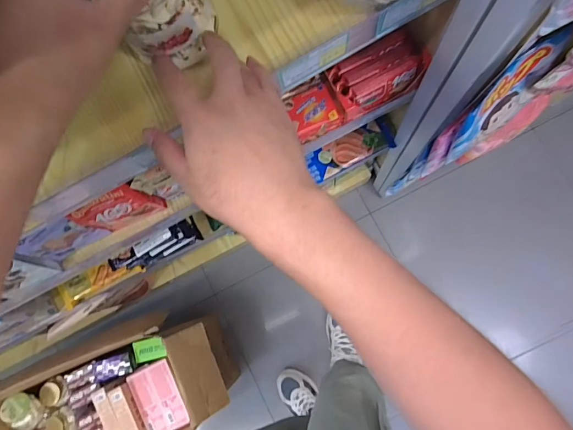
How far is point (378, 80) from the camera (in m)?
0.527
